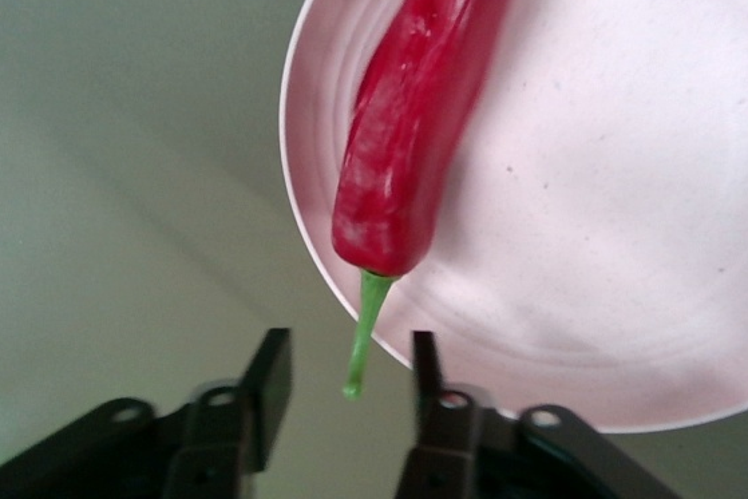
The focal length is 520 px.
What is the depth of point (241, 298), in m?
0.28
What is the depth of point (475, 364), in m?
0.21
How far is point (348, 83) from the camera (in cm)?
20.1
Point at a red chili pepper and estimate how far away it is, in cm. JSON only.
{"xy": [420, 86], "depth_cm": 16.4}
